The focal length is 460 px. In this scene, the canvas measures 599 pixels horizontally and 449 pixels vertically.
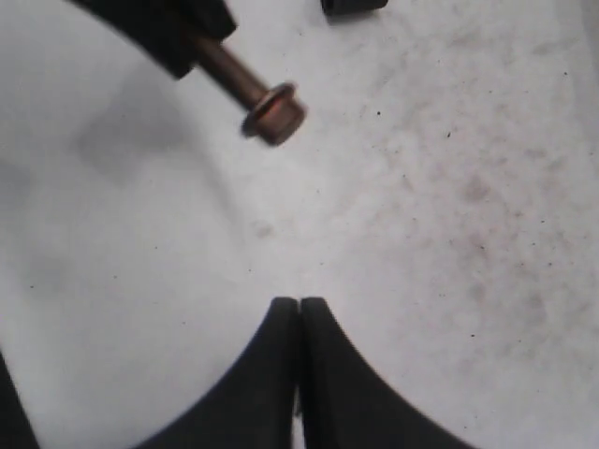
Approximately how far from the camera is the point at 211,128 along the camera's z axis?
0.737 ft

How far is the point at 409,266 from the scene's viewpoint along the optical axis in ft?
0.841

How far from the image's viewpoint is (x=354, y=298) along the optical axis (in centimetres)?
24.3

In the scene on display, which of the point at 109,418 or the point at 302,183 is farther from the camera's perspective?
the point at 302,183

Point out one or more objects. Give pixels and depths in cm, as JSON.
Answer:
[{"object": "held bolt", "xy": [253, 93], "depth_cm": 15.0}]

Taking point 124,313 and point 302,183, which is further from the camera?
point 302,183

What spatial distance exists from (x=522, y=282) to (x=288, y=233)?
0.153m

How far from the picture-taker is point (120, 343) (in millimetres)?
202

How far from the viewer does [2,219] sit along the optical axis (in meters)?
0.191

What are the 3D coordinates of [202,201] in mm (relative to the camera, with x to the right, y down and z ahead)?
(-47, -1, 220)

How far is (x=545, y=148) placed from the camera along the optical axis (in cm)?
29.8

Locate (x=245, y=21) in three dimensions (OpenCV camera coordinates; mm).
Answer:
(-28, -93, 236)

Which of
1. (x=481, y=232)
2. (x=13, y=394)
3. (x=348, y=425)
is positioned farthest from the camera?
(x=481, y=232)

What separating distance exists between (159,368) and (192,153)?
9.9 cm

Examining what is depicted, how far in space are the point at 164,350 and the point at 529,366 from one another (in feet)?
0.699

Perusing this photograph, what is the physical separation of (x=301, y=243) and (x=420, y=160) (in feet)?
0.287

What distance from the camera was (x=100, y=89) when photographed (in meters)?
0.209

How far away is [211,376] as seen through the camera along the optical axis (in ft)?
0.702
